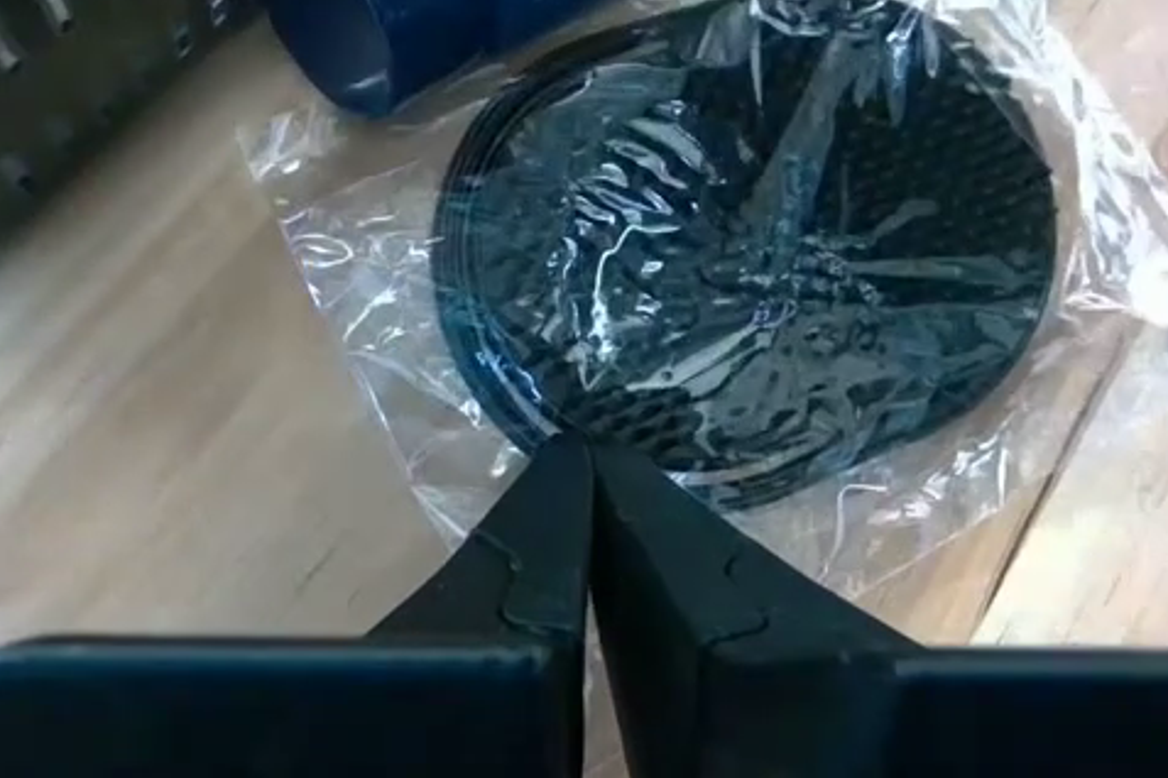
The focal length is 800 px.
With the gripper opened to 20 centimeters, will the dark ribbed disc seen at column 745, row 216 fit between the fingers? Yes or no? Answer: Yes.
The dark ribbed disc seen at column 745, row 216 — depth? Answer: 4.3 inches.
